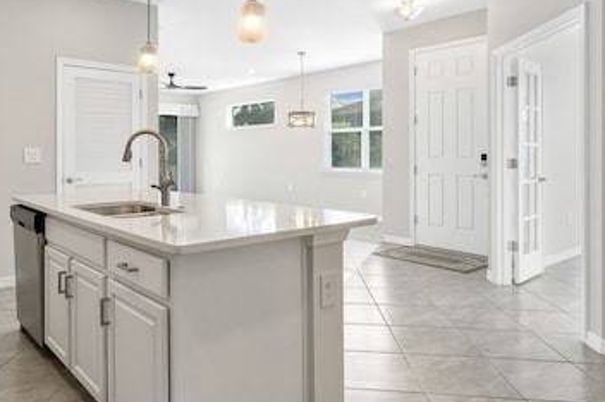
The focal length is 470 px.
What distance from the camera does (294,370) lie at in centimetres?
185

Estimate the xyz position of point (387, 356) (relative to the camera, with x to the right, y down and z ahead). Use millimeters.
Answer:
(443, 849, 2859)

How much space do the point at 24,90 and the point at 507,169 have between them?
4160 millimetres

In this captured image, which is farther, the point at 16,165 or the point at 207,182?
the point at 207,182

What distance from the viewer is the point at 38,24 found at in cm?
371

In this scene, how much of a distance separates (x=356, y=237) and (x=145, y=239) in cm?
555

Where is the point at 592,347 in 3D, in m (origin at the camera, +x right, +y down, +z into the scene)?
(1.61, 0.81, 3.12)

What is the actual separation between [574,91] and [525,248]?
2.03m

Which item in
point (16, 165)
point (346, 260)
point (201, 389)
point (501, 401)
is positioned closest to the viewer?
point (201, 389)

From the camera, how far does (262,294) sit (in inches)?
67.2

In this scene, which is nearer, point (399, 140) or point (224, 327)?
point (224, 327)

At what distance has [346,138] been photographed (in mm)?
8121

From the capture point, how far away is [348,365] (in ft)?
8.95

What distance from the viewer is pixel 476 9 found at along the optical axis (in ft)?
16.8

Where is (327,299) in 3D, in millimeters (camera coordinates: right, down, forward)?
(78, 369, 1906)

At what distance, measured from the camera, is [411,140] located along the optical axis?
5.86 m

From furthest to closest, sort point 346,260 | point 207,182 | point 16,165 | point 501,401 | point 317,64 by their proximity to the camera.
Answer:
point 207,182
point 317,64
point 346,260
point 16,165
point 501,401

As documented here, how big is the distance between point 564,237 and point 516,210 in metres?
1.55

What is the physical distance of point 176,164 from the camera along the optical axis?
10.6m

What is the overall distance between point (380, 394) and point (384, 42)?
15.3 ft

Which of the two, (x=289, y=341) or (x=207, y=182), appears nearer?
(x=289, y=341)

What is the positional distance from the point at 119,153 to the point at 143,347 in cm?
320

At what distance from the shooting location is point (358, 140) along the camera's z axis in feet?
26.1
